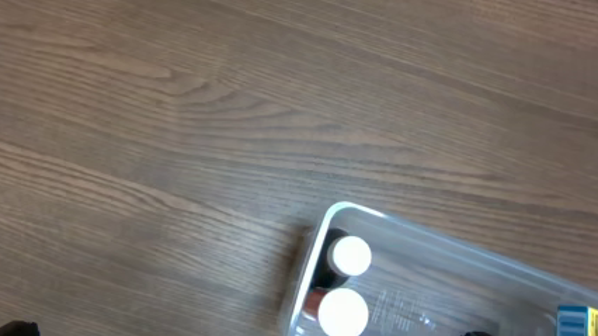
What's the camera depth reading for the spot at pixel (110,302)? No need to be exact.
0.40 meters

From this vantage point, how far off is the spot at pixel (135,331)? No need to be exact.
0.40 meters

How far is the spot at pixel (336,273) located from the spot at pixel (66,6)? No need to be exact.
0.38 meters

